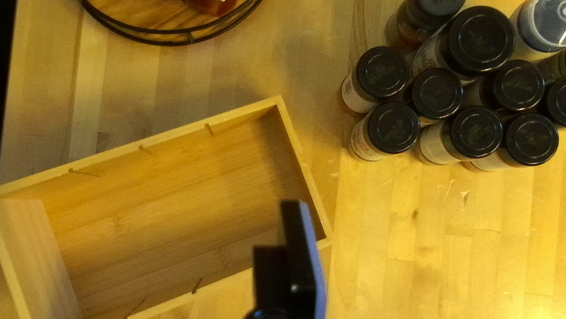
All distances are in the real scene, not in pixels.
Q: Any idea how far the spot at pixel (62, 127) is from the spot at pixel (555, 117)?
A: approx. 46.4 cm
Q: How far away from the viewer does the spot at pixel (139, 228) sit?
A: approx. 55.8 cm
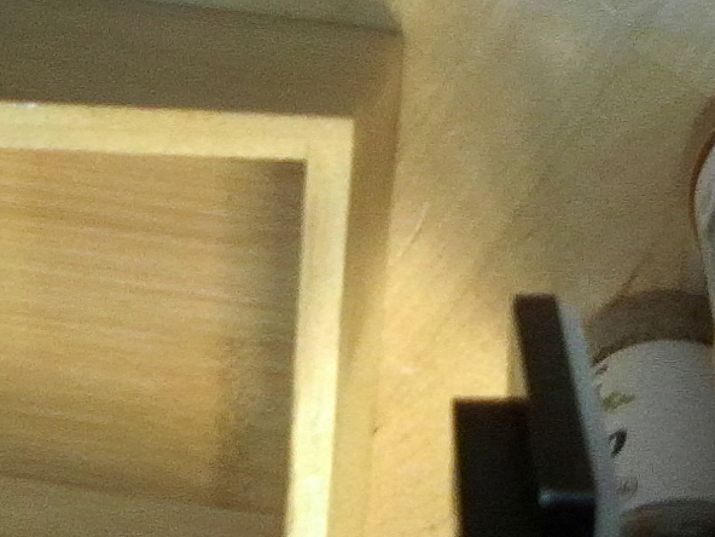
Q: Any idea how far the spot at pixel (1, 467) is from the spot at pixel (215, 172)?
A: approx. 9.6 cm
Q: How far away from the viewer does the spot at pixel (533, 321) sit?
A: approx. 13.6 cm
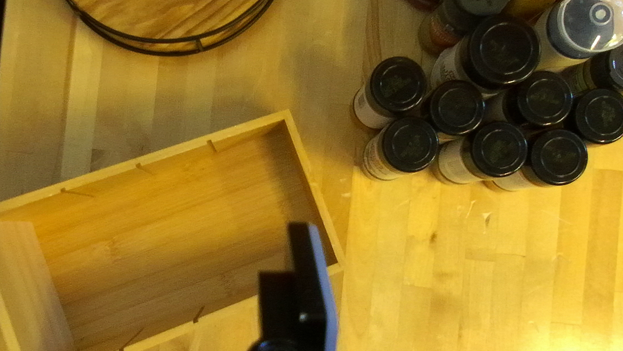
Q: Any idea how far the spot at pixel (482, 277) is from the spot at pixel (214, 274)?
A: approx. 25.4 cm
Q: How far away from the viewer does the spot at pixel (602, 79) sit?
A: approx. 50.6 cm
